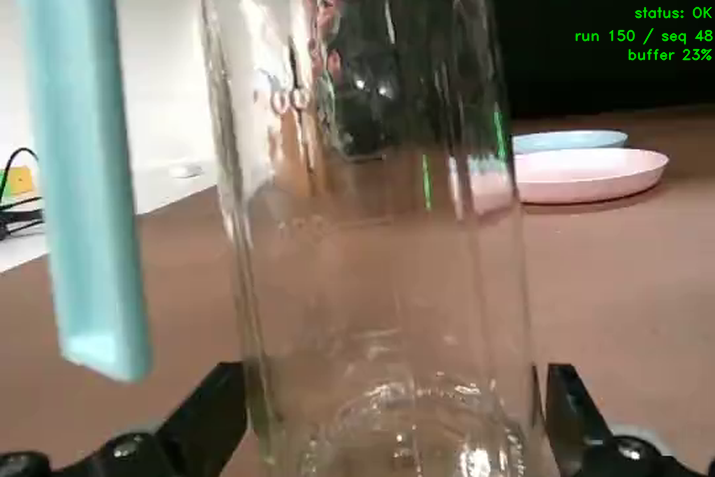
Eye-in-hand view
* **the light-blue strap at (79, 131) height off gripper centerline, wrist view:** 7.1 centimeters up
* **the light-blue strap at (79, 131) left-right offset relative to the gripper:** 4.0 centimeters left
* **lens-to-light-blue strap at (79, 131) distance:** 7.2 centimeters
